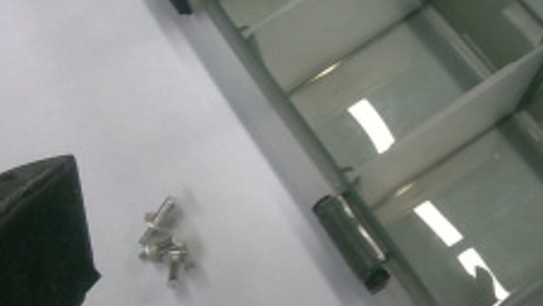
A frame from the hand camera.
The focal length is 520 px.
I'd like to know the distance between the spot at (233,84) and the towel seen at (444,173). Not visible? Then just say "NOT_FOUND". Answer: NOT_FOUND
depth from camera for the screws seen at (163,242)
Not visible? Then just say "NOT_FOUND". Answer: 6.6 inches
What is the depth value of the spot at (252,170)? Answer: 6.7 inches
